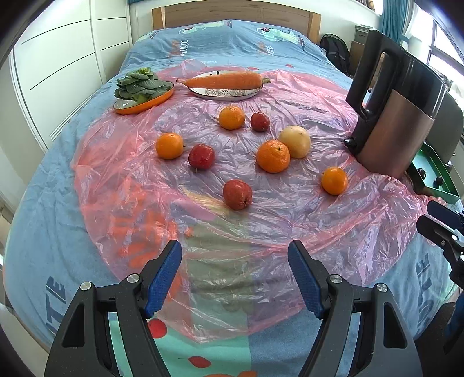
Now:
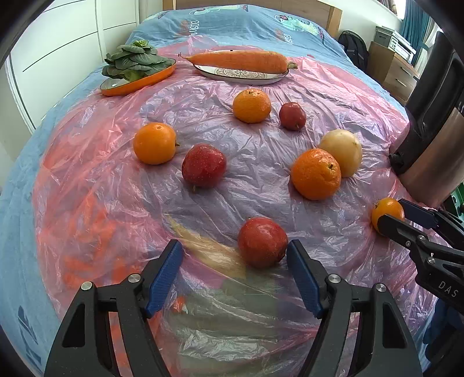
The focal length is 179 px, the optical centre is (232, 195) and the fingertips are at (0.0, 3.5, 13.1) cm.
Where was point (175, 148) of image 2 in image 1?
[183, 148]
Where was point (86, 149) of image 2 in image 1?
[119, 152]
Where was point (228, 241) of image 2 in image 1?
[218, 196]
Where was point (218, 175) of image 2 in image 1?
[210, 161]
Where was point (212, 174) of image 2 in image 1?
[206, 160]
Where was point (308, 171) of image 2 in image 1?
[264, 153]
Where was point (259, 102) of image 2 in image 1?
[235, 115]
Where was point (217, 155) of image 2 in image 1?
[208, 148]
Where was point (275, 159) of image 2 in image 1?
[246, 150]
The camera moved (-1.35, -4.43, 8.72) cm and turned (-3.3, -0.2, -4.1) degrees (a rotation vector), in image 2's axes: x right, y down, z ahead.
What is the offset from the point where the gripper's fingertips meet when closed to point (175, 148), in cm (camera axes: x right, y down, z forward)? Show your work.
Same point in image 1: (183, 148)
Lens distortion: too large to triangulate
Depth by eye ≈ 15.2 cm
Right of the camera ≈ -5.2 cm
Down from the camera ≈ -4.3 cm
From the fingertips = (right, down, depth) - fingertips = (-5.2, -4.3, 15.2) - (0.0, 3.5, 13.1) = (-5.2, -7.8, 2.1) cm
Would the fingertips close on that exact spot? no
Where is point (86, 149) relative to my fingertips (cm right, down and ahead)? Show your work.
Same point in image 1: (119, 152)
Lens distortion: too large to triangulate
Depth by eye ≈ 13.7 cm
Right of the camera ≈ -15.5 cm
Down from the camera ≈ -4.9 cm
From the fingertips = (right, down, depth) - fingertips = (-15.5, -4.9, 13.7) - (0.0, 3.5, 13.1) = (-15.5, -8.4, 0.6) cm
Would the fingertips close on that exact spot? no
